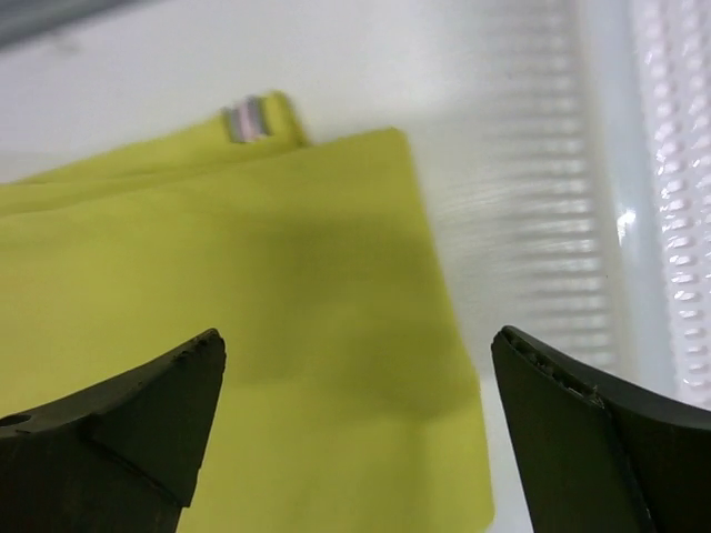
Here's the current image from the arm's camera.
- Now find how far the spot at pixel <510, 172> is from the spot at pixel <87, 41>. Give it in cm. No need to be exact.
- ~25 centimeters
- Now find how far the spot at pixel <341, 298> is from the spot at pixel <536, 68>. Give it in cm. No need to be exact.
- ~15 centimeters
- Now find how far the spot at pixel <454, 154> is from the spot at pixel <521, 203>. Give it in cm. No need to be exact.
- ~4 centimeters
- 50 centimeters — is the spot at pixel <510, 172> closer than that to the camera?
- yep
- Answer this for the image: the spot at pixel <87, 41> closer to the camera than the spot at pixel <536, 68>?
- nope
